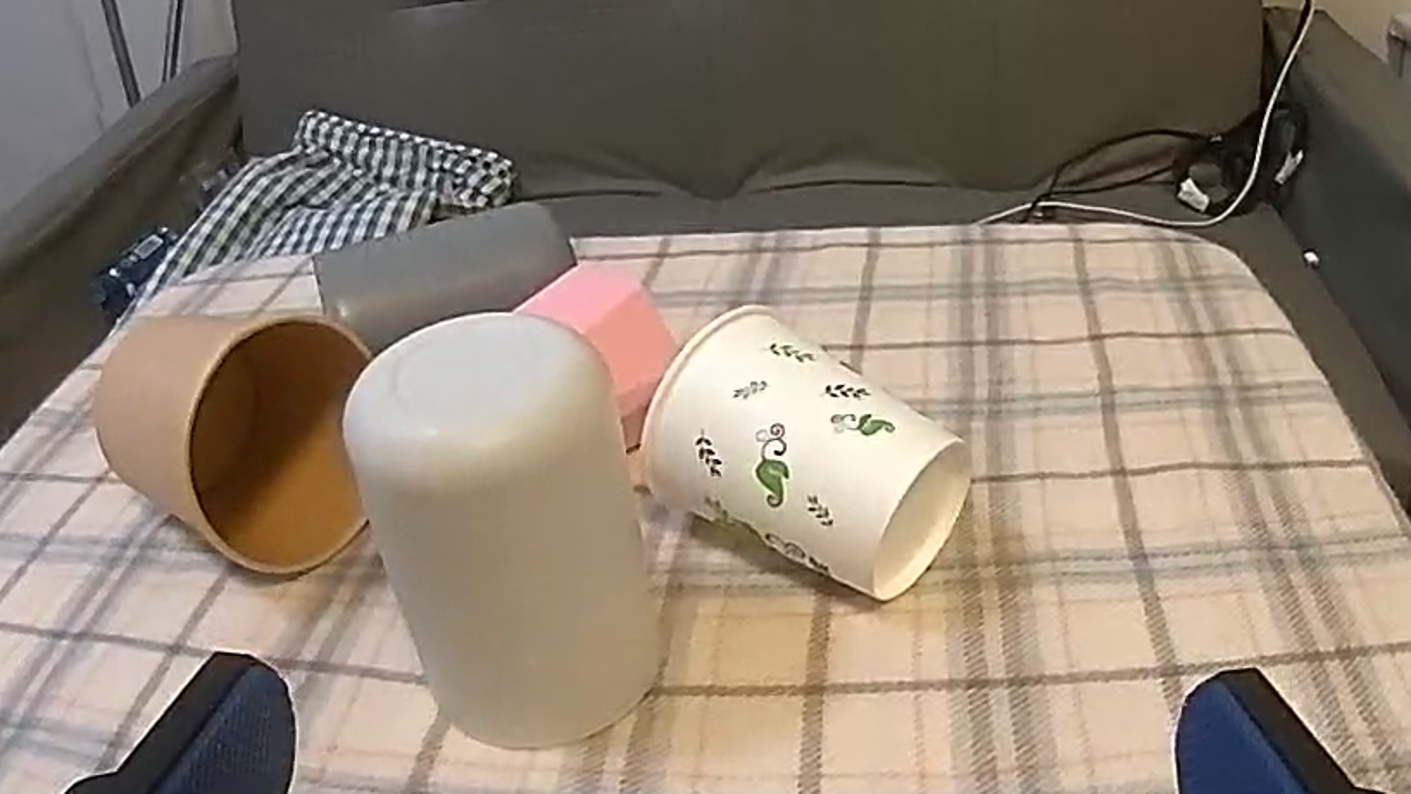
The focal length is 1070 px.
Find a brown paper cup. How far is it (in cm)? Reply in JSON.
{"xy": [237, 420], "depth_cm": 39.1}
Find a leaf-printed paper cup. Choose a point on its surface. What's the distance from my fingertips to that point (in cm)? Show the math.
Where the fingertips would meet: at (749, 655), depth: about 12.9 cm
Leaf-printed paper cup: at (763, 435), depth: about 30.3 cm
Ahead = object depth - fingertip depth = 30.3 - 12.9 = 17.4 cm
Right of the fingertips: about 0.5 cm
Down from the fingertips: about -1.5 cm
Straight-line distance = sqrt(ahead^2 + right^2 + down^2) = sqrt(17.4^2 + 0.5^2 + (-1.5)^2) = 17.5 cm
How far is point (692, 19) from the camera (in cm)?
105.6
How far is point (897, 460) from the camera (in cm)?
28.9
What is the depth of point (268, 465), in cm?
38.9
